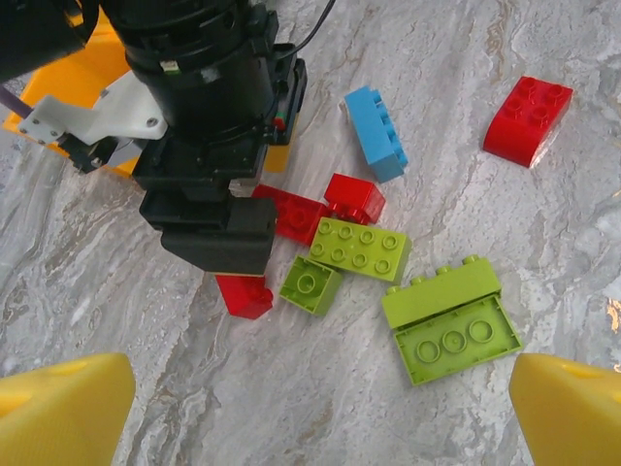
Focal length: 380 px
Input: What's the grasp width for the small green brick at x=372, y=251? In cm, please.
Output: 3.1 cm
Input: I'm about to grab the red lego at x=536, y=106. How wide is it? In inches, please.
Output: 1.3 in
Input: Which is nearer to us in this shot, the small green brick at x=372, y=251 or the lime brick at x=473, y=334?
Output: the lime brick
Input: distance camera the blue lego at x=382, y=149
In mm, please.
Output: 254 mm
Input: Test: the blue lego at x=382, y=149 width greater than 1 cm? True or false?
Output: true
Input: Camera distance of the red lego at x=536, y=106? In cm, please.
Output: 22.9 cm
